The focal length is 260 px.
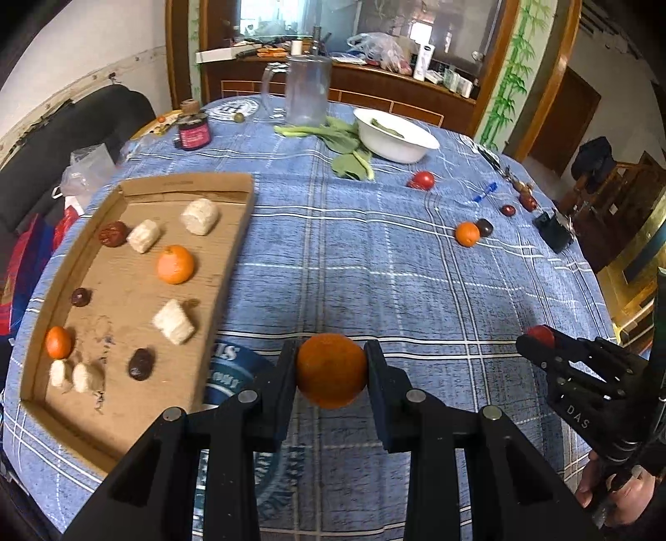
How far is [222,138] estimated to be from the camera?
0.376 metres

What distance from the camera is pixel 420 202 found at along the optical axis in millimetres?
322

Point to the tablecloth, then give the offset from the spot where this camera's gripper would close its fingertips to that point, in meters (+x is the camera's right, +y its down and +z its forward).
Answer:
(375,270), offset (0.042, -0.044, 0.115)

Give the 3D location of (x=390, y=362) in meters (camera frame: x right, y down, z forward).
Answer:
(0.046, 0.065, 0.192)

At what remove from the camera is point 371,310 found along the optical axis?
8.59 inches

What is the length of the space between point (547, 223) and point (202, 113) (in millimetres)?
632

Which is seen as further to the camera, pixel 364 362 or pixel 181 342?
pixel 181 342

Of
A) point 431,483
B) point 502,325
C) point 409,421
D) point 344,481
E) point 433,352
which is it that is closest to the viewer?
point 431,483

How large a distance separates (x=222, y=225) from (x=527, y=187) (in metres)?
0.574

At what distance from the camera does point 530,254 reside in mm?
297

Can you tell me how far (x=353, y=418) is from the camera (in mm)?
164

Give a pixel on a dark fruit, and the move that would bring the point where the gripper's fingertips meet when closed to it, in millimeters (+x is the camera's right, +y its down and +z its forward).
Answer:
(484, 227), offset (204, -106, 163)

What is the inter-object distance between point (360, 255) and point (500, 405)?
7.96 inches

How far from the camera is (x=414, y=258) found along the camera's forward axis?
259mm

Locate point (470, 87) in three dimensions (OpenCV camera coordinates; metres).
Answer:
(0.484, -0.673, 0.605)

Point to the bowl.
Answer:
(396, 135)

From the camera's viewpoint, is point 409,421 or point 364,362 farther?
point 364,362

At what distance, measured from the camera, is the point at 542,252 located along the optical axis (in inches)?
12.34

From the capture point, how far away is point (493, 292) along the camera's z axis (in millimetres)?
251

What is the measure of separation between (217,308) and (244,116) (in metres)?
0.461
